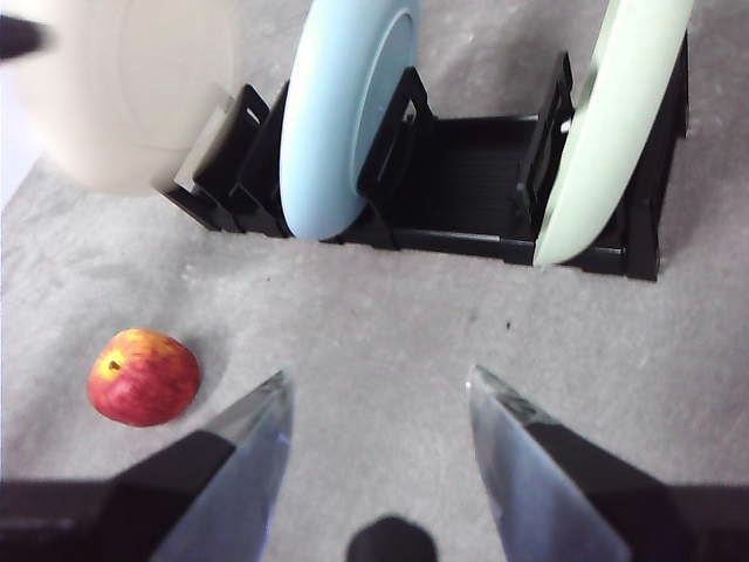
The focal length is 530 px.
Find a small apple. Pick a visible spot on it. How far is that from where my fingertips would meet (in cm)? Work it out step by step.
Where the fingertips would meet: pixel (383, 381), depth ≈ 13.4 cm
Small apple: pixel (144, 376), depth ≈ 38.2 cm
Forward = object depth - fingertip depth = 38.2 - 13.4 = 24.8 cm
Right of the fingertips ≈ -17.2 cm
Down from the fingertips ≈ 4.4 cm
Distance = √(forward² + right² + down²) = √(24.8² + (-17.2)² + 4.4²) = 30.5 cm
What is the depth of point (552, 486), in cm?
8.5
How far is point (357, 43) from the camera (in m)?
0.27
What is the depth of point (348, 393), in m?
0.36
